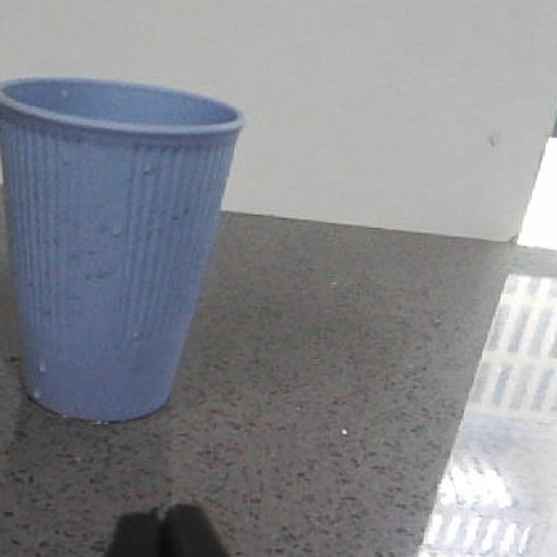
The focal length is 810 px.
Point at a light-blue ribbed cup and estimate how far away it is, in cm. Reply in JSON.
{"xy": [113, 250], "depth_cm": 25.1}
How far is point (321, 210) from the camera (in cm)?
54.7
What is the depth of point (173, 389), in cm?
31.8
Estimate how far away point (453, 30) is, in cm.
49.3
